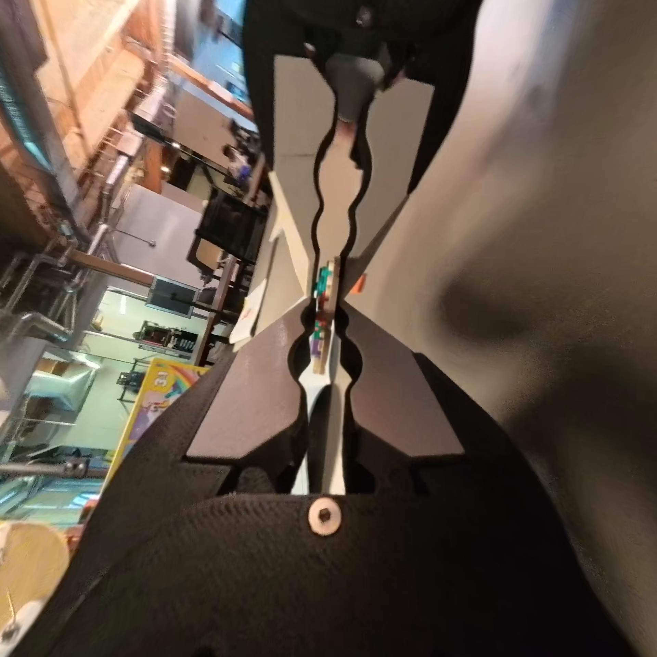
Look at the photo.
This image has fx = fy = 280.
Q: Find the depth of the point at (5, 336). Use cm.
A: Approximately 360.1 cm.
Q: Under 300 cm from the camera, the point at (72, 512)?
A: nope
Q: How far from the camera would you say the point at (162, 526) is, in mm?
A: I'd estimate 51 mm.
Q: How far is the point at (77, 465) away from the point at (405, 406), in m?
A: About 0.758 m apart.
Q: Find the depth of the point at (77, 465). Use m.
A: Somewhere near 0.557 m.
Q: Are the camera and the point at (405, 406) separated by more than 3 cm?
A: yep
